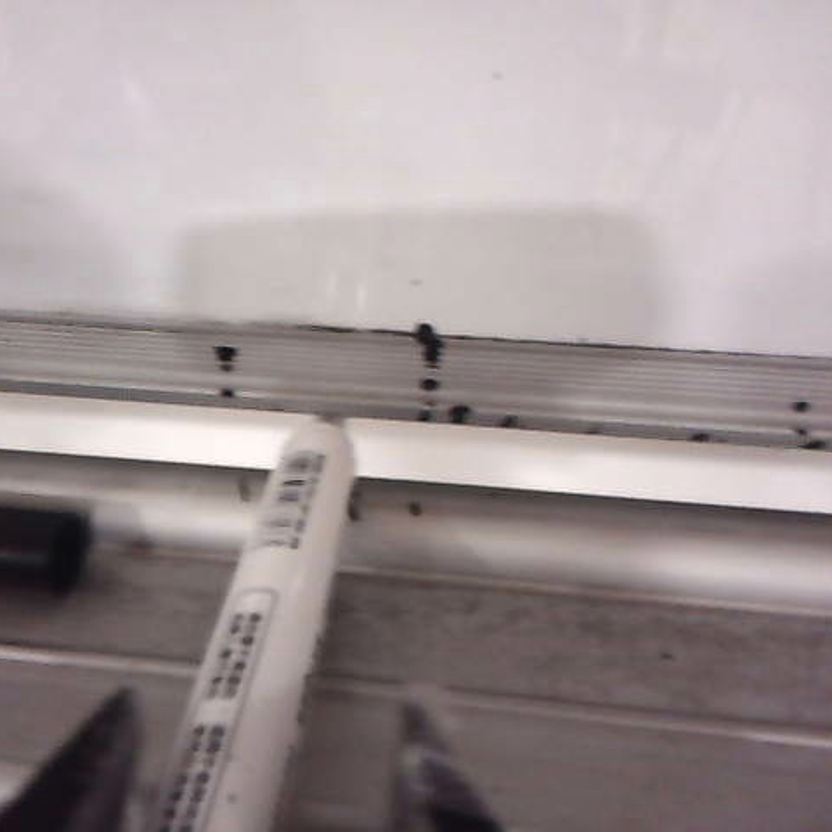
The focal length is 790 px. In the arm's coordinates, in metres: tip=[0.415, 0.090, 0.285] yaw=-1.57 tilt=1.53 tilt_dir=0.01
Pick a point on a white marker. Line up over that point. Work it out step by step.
White marker: pixel (281, 555)
Spot straight below the gripper: (267, 739)
Offset right in the picture ≈ 0.000 m
Offset up in the picture ≈ 0.028 m
Picture right, in the arm's axes = (cos(yaw), sin(yaw)) = (cos(-1.57), sin(-1.57)) = (0.001, -1.000)
Picture up, in the arm's axes = (-sin(yaw), cos(yaw)) = (1.000, 0.001)
Move = offset right * picture right + offset up * picture up = 0.000 * (0.001, -1.000) + 0.028 * (1.000, 0.001) = (0.028, 0.000) m
Target = tip + move = (0.415, 0.090) + (0.028, 0.000) = (0.443, 0.090) m
Length of the move = sqrt(0.028^2 + 0.000^2) = 0.028 m
Lined up before the move (within 0.02 m)? 0.028 >= 0.02, so no
